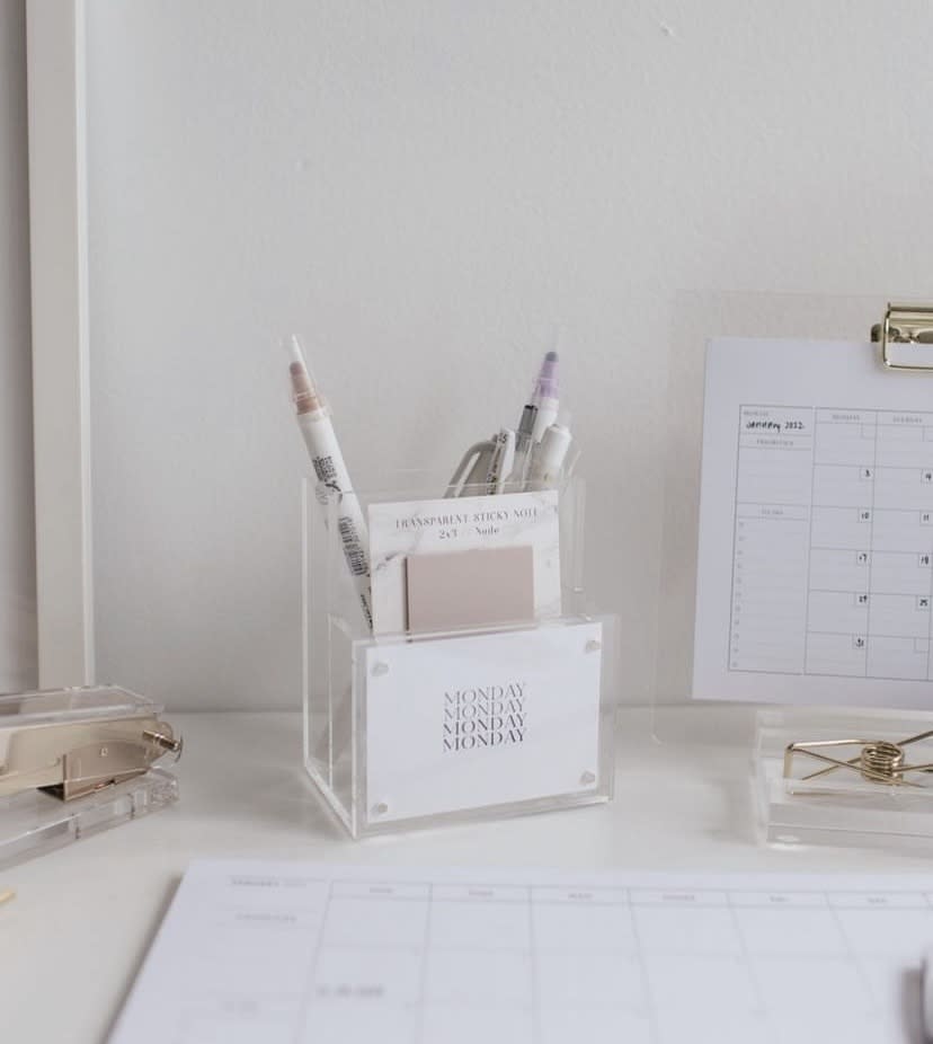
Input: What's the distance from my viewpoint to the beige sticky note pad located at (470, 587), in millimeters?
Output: 754 mm
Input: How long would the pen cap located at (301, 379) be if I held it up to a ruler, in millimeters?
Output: 33 mm
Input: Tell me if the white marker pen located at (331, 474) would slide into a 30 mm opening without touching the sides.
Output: Yes
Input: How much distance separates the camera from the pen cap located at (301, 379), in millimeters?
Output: 764 mm
